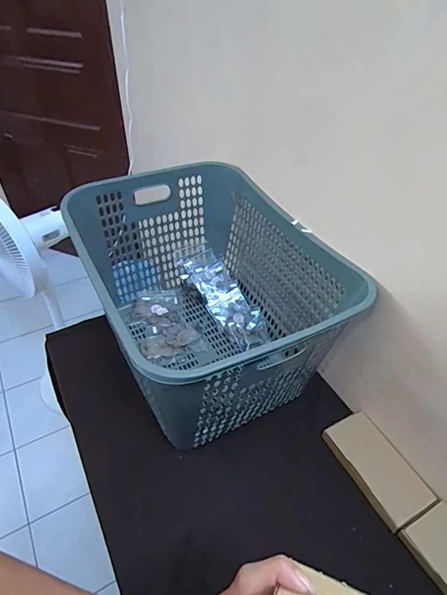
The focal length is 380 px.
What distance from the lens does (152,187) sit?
3.006 ft

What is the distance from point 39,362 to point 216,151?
1.30 metres

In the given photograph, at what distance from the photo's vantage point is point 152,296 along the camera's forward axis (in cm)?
106.2

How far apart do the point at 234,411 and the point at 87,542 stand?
3.330ft

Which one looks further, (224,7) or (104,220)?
(224,7)

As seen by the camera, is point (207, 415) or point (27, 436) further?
point (27, 436)

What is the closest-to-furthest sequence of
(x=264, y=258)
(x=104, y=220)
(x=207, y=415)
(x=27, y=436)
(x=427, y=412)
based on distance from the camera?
(x=207, y=415) < (x=427, y=412) < (x=104, y=220) < (x=264, y=258) < (x=27, y=436)

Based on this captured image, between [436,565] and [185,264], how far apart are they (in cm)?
83.0

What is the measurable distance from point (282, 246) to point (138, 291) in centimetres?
41.0

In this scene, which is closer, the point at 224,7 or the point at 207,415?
the point at 207,415

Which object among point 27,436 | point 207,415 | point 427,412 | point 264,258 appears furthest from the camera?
point 27,436

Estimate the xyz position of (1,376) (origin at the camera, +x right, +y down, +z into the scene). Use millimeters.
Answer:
(-1065, 378, 1841)

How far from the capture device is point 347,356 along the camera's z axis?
2.667 feet

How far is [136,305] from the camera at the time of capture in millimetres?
1038

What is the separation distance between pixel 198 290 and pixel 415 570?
2.395 ft

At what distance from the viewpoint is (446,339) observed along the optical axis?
2.352ft

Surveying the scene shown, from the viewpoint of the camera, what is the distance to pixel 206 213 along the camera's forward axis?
1030 millimetres

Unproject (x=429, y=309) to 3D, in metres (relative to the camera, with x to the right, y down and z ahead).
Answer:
(0.390, 0.023, 0.727)

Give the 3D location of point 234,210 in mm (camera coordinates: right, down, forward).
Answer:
(29, -233, 1032)

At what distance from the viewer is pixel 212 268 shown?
41.29 inches

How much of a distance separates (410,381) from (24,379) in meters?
1.68

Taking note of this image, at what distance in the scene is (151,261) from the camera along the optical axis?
3.394ft

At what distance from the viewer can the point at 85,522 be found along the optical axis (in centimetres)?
136.1
